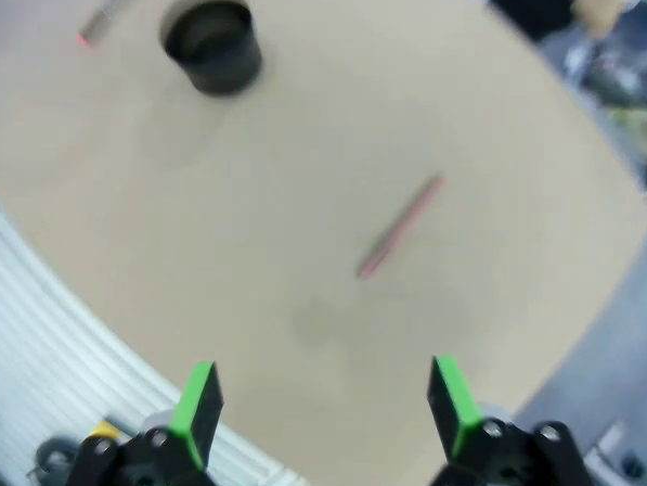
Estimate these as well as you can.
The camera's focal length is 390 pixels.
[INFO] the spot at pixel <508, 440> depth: 3.4 inches
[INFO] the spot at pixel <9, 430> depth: 21.3 inches
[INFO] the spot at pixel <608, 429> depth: 57.7 inches
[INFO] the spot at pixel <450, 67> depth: 15.9 inches
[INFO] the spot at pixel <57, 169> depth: 15.2 inches
